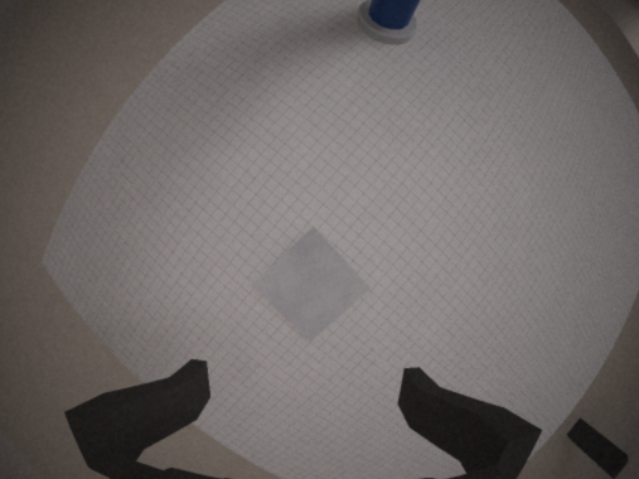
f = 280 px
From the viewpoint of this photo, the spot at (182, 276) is 32.6 centimetres away.
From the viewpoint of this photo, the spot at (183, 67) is 31.3 centimetres away.
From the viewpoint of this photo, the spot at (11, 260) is 107.4 centimetres away.
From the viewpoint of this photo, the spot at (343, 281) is 32.8 centimetres away.
